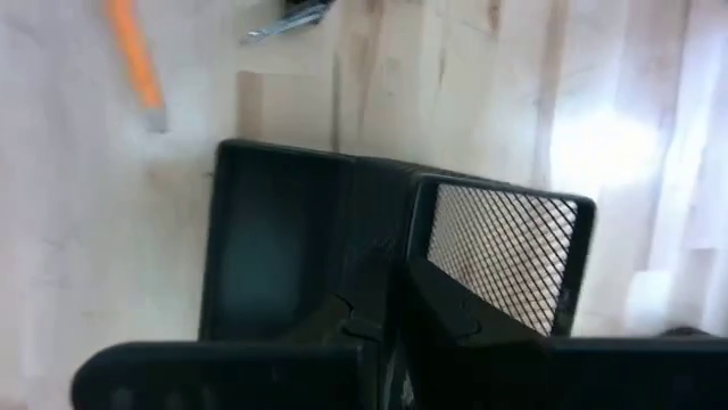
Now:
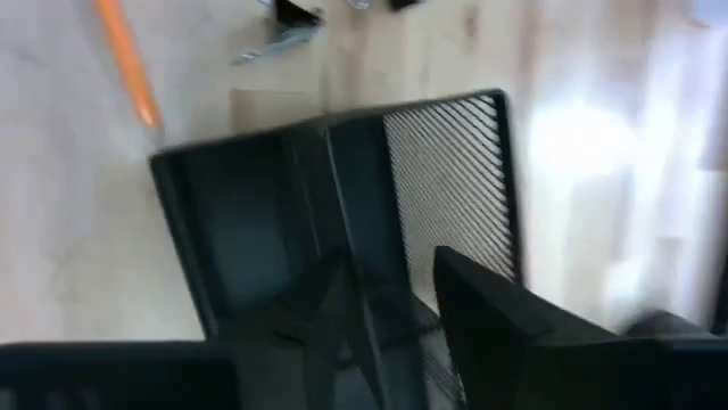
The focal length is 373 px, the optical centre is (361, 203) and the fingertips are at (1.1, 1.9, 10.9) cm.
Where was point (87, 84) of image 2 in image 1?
[88, 62]
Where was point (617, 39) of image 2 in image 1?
[652, 34]
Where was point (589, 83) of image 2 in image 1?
[618, 83]
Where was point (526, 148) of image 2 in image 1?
[547, 147]
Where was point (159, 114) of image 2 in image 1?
[164, 101]
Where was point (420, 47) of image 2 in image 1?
[438, 34]
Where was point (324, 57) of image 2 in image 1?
[335, 39]
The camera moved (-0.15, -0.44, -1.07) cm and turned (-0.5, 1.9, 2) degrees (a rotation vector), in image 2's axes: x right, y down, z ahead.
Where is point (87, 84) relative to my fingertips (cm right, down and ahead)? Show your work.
Same point in image 1: (88, 62)
Lens distortion: small
With the camera's turn undone = (88, 62) rotated by (0.5, -1.9, -2) degrees = (63, 65)
Parallax in x = 63 - 87 = -24 px
Pixels from centre = 63 - 361 = -298 px
Depth = (focal length × move right - pixels from centre × move ahead) / parallax = (373 × (-0.15) - (-298) × (-1.07)) / (-24) = (-55.95 - 318.86) / (-24) = -374.81 / (-24) = 15.6 cm
Right of the camera = (x - centre x) × depth / focal length = (87 - 361) × 15.6 / 373 = -11.5 cm
Down from the camera = (y - centre y) × depth / focal length = (84 - 203) × 15.6 / 373 = -5.0 cm
From the fingertips = (right, down, depth) - fingertips = (-11.5, -5.0, 15.6) - (1.1, 1.9, 10.9) = (-12.6, -6.9, 4.7) cm
Between the fingers? no
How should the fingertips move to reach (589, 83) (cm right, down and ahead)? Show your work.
Same point in image 1: (618, 83)
Lens distortion: small
With the camera's turn undone = (618, 83) rotated by (0.5, -1.9, -2) degrees = (597, 74)
Parallax in y = 74 - 83 = -9 px, too small to triangulate
Depth by eye ≈ 24.0 cm
Right of the camera ≈ 14.9 cm
Down from the camera ≈ -7.8 cm
From the fingertips = (right, down, depth) - fingertips = (14.9, -7.8, 24.0) - (1.1, 1.9, 10.9) = (13.8, -9.7, 13.1) cm
Between the fingers? no
